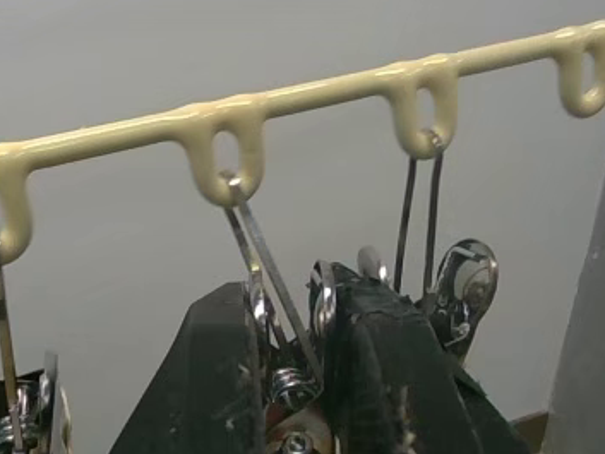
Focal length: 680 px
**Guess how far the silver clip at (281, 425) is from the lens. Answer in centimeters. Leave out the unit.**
9.5

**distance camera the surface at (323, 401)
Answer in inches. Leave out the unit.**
3.7

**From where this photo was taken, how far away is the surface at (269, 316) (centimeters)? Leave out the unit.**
9.8

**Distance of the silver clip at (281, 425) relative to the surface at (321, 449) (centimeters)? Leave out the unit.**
0.7

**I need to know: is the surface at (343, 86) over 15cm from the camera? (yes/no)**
no

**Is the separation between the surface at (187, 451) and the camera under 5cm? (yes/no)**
no

